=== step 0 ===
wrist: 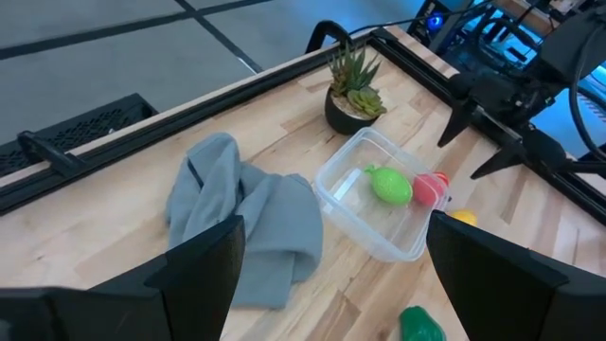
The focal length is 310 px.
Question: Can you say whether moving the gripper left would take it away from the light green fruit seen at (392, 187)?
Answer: yes

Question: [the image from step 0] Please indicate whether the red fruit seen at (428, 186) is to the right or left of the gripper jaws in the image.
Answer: right

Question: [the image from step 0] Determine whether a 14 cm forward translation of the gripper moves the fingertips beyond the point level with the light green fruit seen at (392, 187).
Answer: no

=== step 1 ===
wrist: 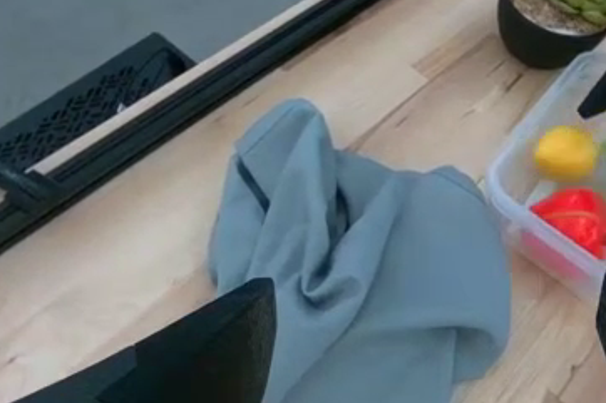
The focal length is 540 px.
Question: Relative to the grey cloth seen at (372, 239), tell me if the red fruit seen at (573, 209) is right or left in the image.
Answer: right

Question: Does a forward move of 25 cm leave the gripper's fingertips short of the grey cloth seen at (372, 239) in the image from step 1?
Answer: no

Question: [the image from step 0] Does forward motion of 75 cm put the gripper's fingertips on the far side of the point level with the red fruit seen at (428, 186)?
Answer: yes

